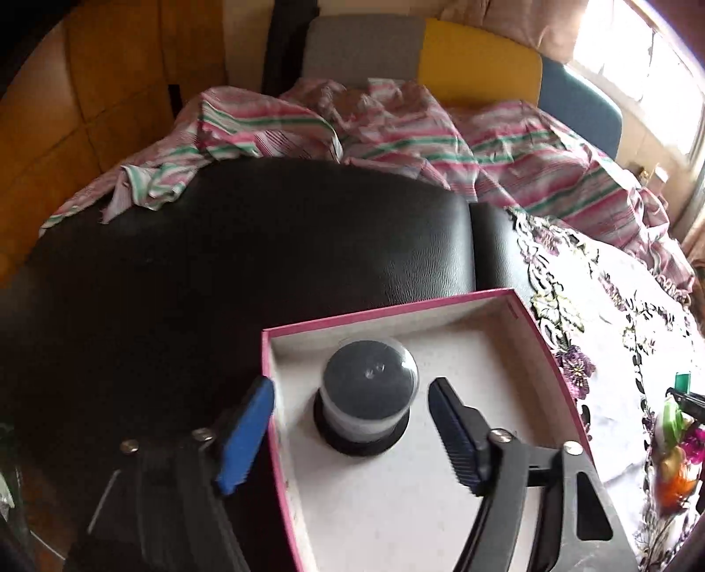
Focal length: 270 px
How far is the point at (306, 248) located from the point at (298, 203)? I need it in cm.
8.1cm

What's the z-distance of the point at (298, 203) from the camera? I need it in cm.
29.6cm

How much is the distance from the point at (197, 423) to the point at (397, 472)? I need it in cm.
13.6cm

